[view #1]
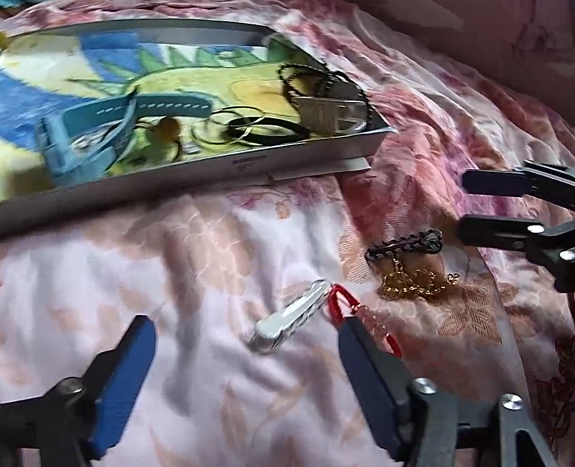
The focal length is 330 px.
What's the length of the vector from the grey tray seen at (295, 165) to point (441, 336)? A string stretched from the grey tray seen at (295, 165) to point (441, 336) would measure 0.157 m.
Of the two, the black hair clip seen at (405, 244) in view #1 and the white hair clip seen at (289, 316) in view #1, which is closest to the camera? Of the two, the black hair clip seen at (405, 244) in view #1 and the white hair clip seen at (289, 316) in view #1, the one nearest the camera is the white hair clip.
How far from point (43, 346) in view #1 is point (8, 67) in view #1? The real-world distance between point (8, 67) in view #1 and point (43, 346) in view #1 is approximately 0.285 m.
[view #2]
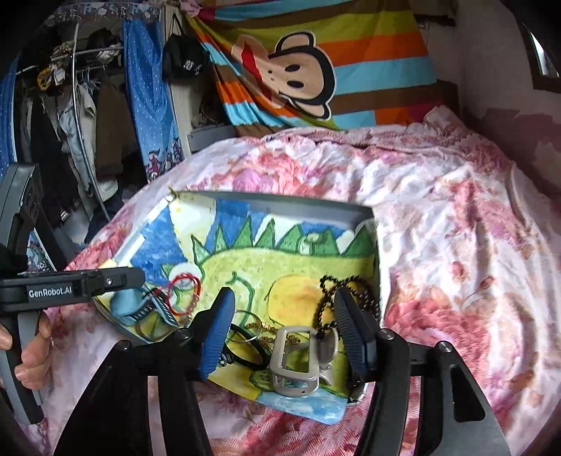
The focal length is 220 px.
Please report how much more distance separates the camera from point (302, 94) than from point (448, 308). The camera's distance to point (302, 94) is greater than its distance to point (448, 308) by 0.986 m.
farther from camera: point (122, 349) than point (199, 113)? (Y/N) N
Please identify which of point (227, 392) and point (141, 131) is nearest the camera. Between point (227, 392) and point (141, 131), the one more in the foreground is point (227, 392).
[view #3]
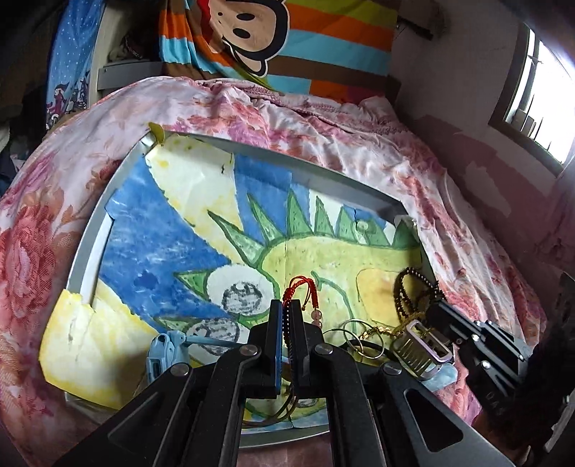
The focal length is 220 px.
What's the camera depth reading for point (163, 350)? Point (163, 350) has a depth from the camera of 0.090 m.
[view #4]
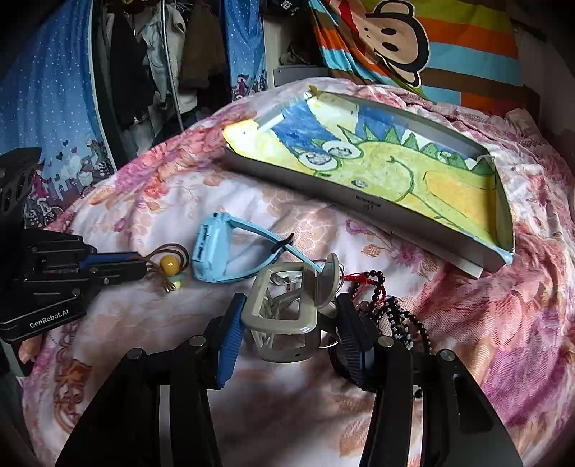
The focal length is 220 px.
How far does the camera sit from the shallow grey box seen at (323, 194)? The estimated depth of the shallow grey box seen at (323, 194) from the camera is 0.210 m.
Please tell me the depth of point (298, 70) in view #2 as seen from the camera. Seen from the camera, point (298, 70) in view #2 lies at a depth of 1.095 m.
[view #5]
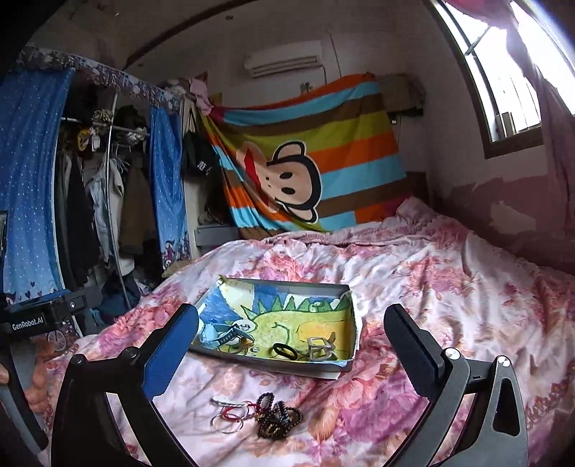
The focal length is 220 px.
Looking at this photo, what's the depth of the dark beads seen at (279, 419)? Looking through the camera, the dark beads seen at (279, 419) are about 0.234 m away.
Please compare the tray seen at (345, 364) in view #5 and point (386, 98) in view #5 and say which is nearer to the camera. Looking at the tray seen at (345, 364) in view #5 and point (386, 98) in view #5, the camera sits closer to the tray seen at (345, 364) in view #5.
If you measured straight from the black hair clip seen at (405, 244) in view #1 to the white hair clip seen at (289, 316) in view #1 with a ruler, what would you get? Measured in 3D, the distance from the black hair clip seen at (405, 244) in view #1 to the white hair clip seen at (289, 316) in view #1 is 0.108 m.
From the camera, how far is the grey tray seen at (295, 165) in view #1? Along the camera's viewing axis, the grey tray seen at (295, 165) in view #1 is 0.241 m out.
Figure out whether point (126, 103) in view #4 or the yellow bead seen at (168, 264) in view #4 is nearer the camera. Of the two, the yellow bead seen at (168, 264) in view #4 and point (126, 103) in view #4, the one nearest the camera is the yellow bead seen at (168, 264) in view #4.
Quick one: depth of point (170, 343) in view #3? From where the picture was taken, point (170, 343) in view #3 is about 0.096 m away.
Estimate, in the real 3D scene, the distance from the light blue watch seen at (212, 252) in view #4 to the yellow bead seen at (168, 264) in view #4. Between the light blue watch seen at (212, 252) in view #4 and the yellow bead seen at (168, 264) in view #4, the distance is 0.042 m.
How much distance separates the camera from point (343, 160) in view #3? From where the picture was taken, point (343, 160) in view #3 is about 0.513 m away.
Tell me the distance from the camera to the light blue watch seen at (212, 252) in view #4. The range from the camera to the light blue watch seen at (212, 252) in view #4 is 0.153 m.
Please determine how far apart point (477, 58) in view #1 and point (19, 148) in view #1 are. The segment joining point (477, 58) in view #1 and point (19, 148) in view #1 has a length of 1.192 m.
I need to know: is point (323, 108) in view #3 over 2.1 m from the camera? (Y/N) N
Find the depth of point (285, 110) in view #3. From where the picture was taken, point (285, 110) in view #3 is about 0.750 m away.
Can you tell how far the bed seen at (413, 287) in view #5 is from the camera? The z-distance from the camera to the bed seen at (413, 287) in view #5 is 0.576 m.
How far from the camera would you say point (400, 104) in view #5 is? Measured from the camera, point (400, 104) in view #5 is 1.489 m away.
